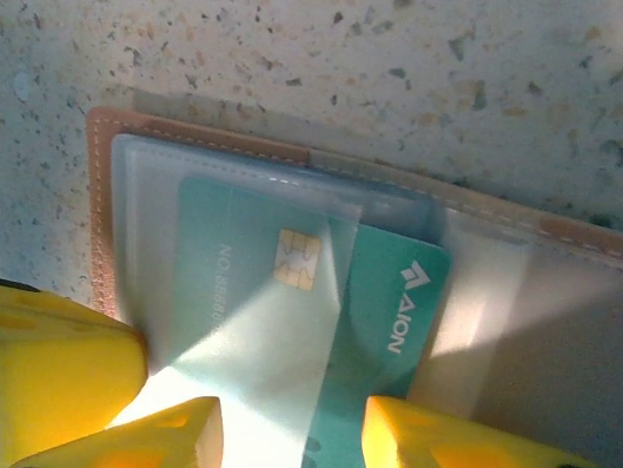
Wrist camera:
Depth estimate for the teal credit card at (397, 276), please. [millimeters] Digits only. 79
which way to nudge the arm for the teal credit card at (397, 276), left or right right
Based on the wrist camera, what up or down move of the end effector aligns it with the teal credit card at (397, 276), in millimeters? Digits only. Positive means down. -33
